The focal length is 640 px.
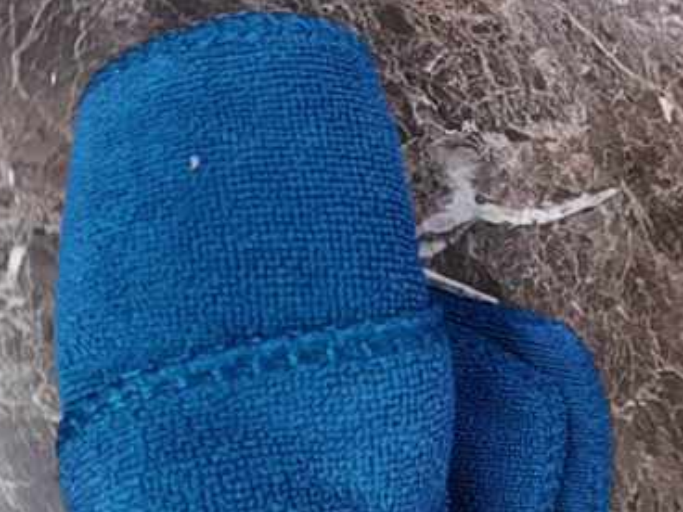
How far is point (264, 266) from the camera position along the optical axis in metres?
0.08

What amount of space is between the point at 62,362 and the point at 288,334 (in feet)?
0.11

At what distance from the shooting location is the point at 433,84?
0.555 feet

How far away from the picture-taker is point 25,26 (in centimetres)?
16.4

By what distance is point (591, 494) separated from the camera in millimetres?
127

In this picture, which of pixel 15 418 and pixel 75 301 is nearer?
pixel 75 301

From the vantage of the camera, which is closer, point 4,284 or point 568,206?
point 4,284

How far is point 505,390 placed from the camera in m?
0.13

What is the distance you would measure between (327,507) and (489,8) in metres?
0.16

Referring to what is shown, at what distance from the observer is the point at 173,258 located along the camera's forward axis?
79mm

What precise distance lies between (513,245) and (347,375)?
0.09 m

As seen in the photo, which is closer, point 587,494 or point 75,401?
point 75,401

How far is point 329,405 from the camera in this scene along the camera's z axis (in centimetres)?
7.5

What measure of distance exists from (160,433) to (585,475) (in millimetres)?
99

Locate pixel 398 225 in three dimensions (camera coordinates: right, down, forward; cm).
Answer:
(0.8, -0.4, 8.9)

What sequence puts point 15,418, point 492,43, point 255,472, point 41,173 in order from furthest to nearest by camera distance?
point 492,43 → point 41,173 → point 15,418 → point 255,472

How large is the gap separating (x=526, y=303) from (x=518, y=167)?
0.120 ft

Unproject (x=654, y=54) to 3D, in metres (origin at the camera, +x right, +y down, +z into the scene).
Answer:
(0.103, -0.065, 0.185)

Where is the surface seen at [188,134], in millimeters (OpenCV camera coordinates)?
(-21, -17, 84)

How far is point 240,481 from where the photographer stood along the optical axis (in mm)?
69

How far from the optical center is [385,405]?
78 mm

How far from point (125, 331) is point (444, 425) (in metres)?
0.04

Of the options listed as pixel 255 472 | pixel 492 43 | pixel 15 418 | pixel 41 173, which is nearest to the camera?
pixel 255 472
